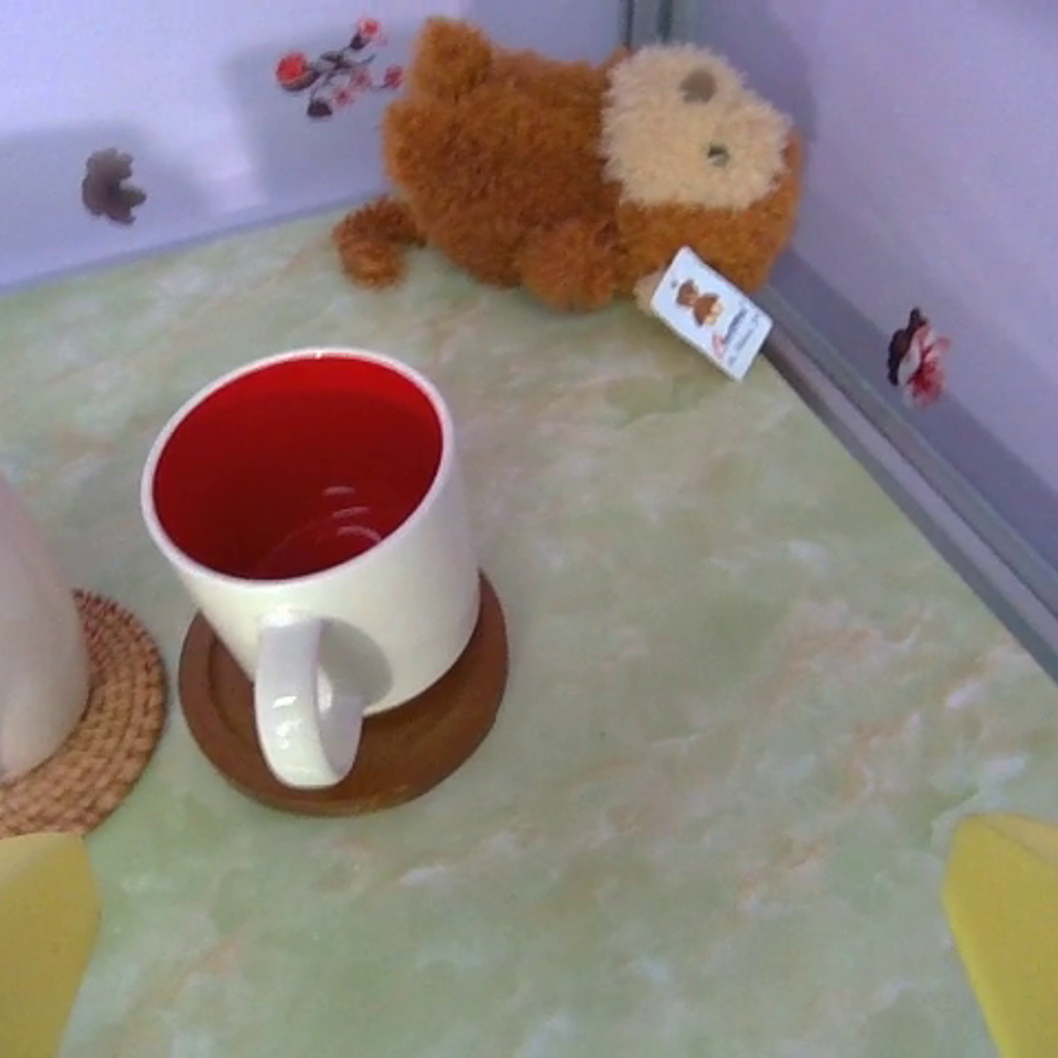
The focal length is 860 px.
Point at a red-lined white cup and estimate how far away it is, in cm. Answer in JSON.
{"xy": [320, 541], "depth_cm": 29.8}
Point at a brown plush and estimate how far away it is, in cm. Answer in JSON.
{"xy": [585, 155], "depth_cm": 36.5}
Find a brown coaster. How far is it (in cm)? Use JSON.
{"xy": [430, 717], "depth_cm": 26.8}
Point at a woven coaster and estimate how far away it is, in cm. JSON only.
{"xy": [117, 721], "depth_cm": 27.8}
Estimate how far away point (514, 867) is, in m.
0.247
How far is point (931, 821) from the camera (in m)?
0.249
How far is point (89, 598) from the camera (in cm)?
31.1
